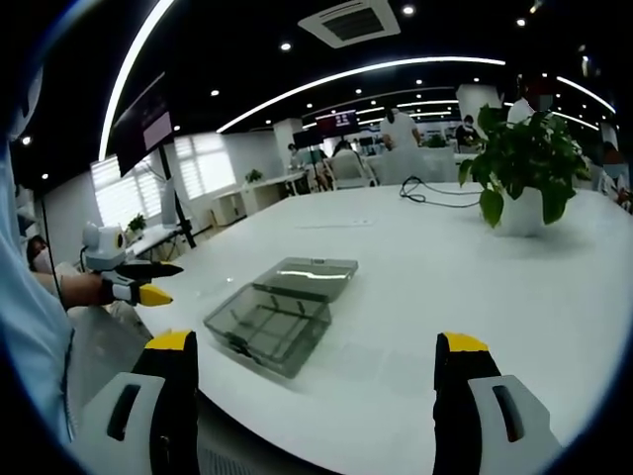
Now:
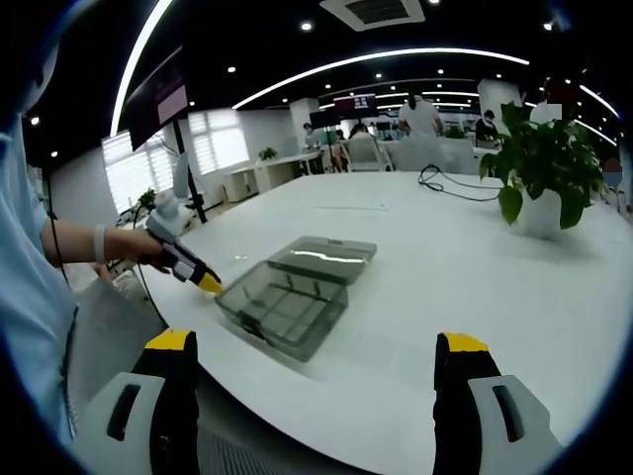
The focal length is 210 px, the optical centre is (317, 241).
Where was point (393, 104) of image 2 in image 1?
[374, 118]
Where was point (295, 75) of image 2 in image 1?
[277, 96]
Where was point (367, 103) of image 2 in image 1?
[348, 120]
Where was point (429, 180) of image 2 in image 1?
[411, 192]
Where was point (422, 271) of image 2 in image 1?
[405, 282]
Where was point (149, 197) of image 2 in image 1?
[139, 222]
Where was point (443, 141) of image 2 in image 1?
[424, 151]
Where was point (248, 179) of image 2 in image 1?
[236, 202]
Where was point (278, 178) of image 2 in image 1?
[265, 200]
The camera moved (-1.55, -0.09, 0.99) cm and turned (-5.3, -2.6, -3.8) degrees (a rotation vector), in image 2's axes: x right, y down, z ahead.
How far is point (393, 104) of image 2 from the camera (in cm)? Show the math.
Match in image 1: (374, 118)
Lens distortion: too large to triangulate
Depth ≈ 475.5 cm
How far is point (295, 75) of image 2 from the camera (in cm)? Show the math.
Match in image 1: (277, 96)
Lens distortion: too large to triangulate
Depth ≈ 356.5 cm
